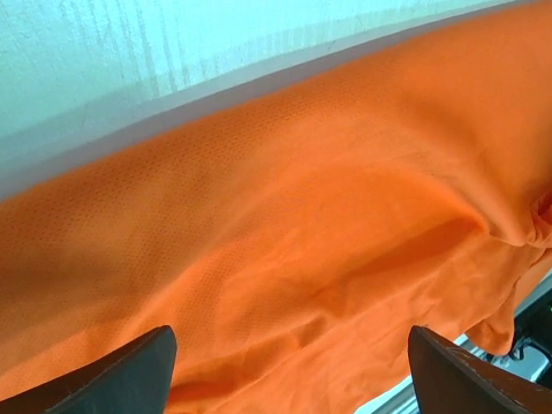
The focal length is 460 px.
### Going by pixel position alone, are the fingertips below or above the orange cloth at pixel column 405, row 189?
below

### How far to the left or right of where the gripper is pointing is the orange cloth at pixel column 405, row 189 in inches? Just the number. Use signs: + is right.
+2.7

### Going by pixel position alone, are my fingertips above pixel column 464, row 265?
no

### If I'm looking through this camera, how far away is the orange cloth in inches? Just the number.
8.9

